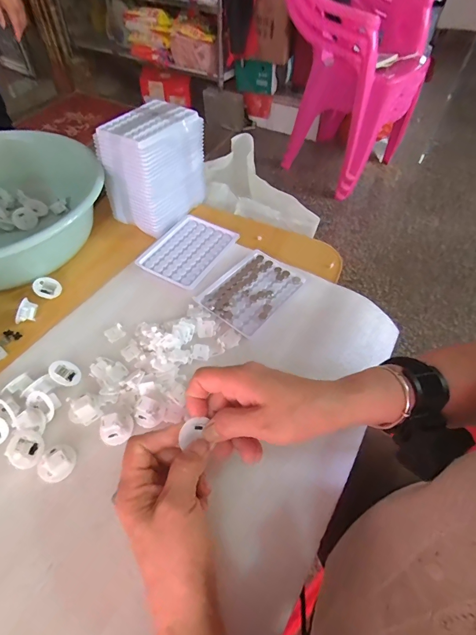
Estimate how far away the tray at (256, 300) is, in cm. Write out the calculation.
Edge pixels: (281, 263), (223, 321)
Physical size ≈ 10.8 cm
Size in the image = sqrt((281 - 223)^2 + (321 - 263)^2) = 82 px
Focal length ≈ 350 px
Distance = focal length * physical size / size in the image = 350 * 10.8 / 82 = 46.1 cm
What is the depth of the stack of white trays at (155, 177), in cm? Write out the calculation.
Edge pixels: (155, 100), (155, 238)
Physical size ≈ 20.6 cm
Size in the image = 238 - 100 = 138 px
Distance = focal length * physical size / size in the image = 350 * 20.6 / 138 = 52.2 cm
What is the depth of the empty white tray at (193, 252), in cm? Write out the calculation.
Edge pixels: (135, 261), (238, 236)
Physical size ≈ 15.3 cm
Size in the image = sqrt((238 - 135)^2 + (261 - 236)^2) = 106 px
Distance = focal length * physical size / size in the image = 350 * 15.3 / 106 = 50.5 cm
